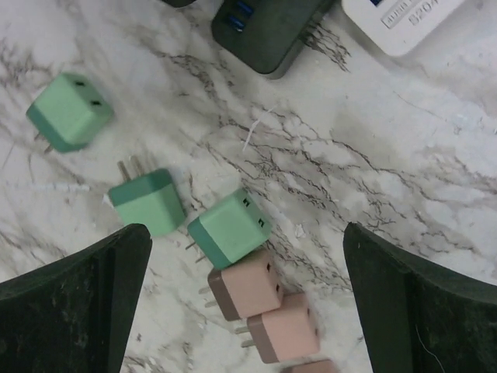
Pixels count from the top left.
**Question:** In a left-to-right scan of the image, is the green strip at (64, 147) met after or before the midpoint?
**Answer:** before

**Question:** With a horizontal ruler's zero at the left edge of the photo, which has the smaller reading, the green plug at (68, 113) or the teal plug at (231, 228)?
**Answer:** the green plug

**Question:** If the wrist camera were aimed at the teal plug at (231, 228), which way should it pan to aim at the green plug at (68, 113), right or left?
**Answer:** left

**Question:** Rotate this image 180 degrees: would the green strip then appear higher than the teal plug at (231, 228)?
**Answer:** no

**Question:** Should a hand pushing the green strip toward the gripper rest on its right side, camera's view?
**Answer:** no

